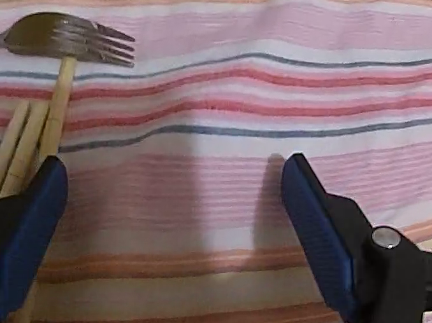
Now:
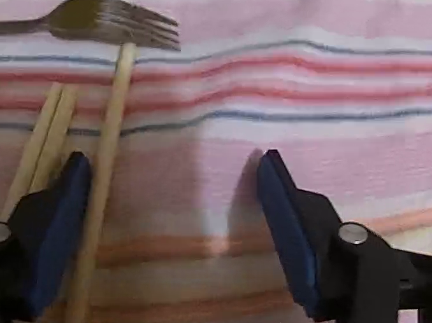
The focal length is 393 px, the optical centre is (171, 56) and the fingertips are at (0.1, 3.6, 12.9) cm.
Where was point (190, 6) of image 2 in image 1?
[149, 20]
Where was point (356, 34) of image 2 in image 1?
[321, 45]
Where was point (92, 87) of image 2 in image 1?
[44, 102]
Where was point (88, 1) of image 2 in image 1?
[43, 18]
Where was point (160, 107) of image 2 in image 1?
[111, 123]
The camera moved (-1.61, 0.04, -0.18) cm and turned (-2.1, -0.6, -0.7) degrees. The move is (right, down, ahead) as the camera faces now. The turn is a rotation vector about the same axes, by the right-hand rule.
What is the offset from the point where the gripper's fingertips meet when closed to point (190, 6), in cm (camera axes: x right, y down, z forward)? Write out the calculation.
Match in image 1: (149, 20)
Lens distortion: small
Corrected for the turn = (149, 20) rotated by (2.1, 0.6, 0.7) degrees = (154, 5)
Disparity in x = 154 - 190 = -36 px
Pixels from centre = 154 - 171 = -17 px
Depth = (focal length * move right - pixels from centre * move ahead) / disparity = (393 * (-1.61) - (-17) * (-0.18)) / (-36) = (-632.73 - 3.06) / (-36) = -635.79 / (-36) = 17.7 cm
Right of the camera = (x - centre x) * depth / focal length = (190 - 171) * 17.7 / 393 = 0.9 cm
Down from the camera = (y - centre y) * depth / focal length = (6 - 56) * 17.7 / 393 = -2.3 cm
Offset = (right, down, depth) - fingertips = (0.9, -2.3, 17.7) - (0.1, 3.6, 12.9) = (0.8, -5.9, 4.8) cm
Would the fingertips close on that exact spot? no
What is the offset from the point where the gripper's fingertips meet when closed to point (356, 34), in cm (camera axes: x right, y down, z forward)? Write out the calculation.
Match in image 1: (321, 45)
Lens distortion: too large to triangulate
Depth by eye ≈ 15.9 cm
Right of the camera ≈ 8.1 cm
Down from the camera ≈ -1.0 cm
Offset = (right, down, depth) - fingertips = (8.1, -1.0, 15.9) - (0.1, 3.6, 12.9) = (8.0, -4.6, 3.0) cm
Would the fingertips close on that exact spot? no
